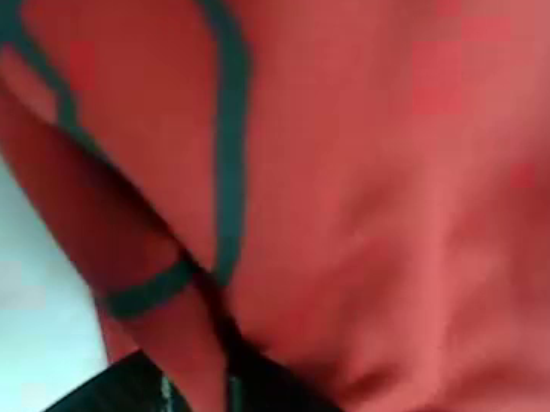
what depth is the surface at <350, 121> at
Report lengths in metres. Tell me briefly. Looking through the camera, the surface at <350, 121> is about 0.112 m away.
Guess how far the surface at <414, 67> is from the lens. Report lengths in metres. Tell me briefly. Looking through the camera, the surface at <414, 67> is about 0.110 m away.
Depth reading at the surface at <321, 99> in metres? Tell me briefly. The distance from the camera to the surface at <321, 99> is 0.109 m.
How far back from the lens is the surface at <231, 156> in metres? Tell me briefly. The camera is separated from the surface at <231, 156> by 0.110 m.
